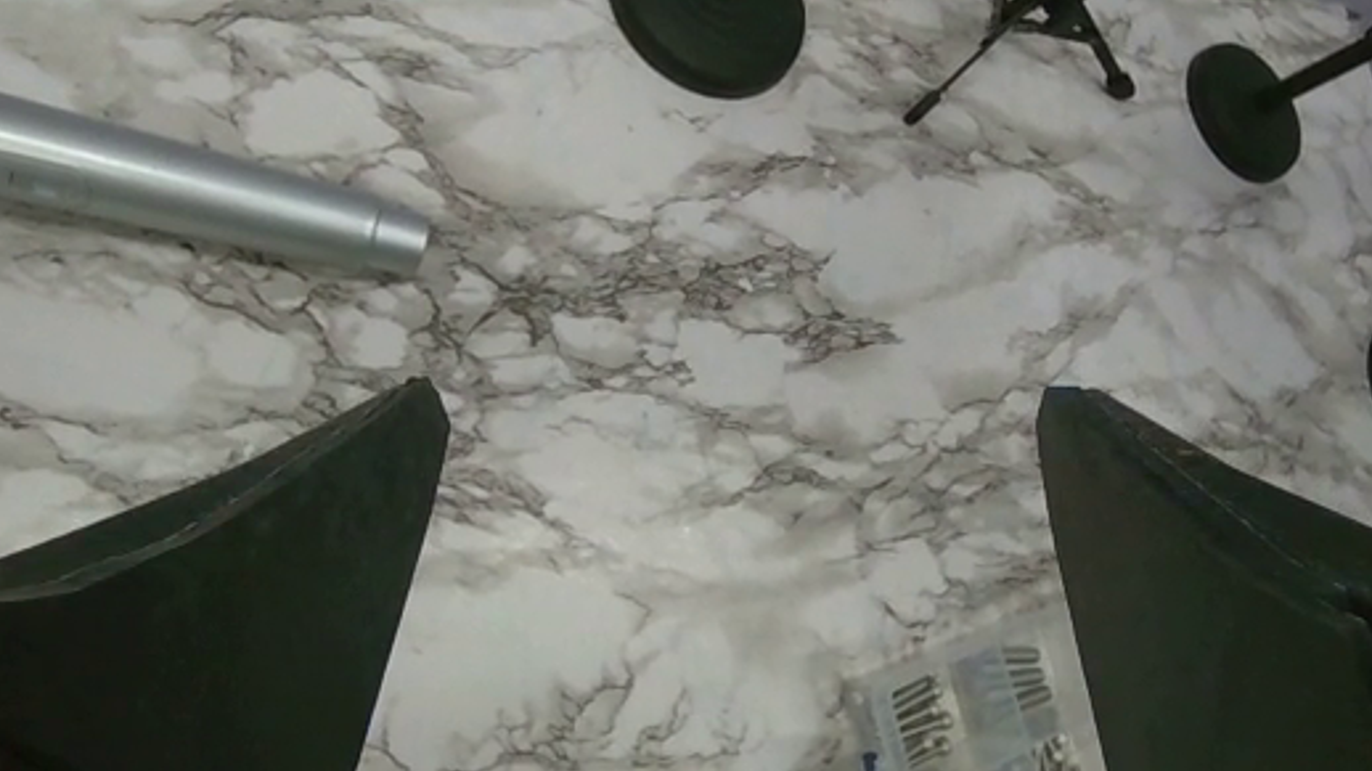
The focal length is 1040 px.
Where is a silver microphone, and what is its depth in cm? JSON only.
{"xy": [3, 147], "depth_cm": 33.5}
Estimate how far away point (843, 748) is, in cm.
45.5
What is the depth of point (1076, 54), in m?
0.696
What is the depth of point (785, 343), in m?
0.506
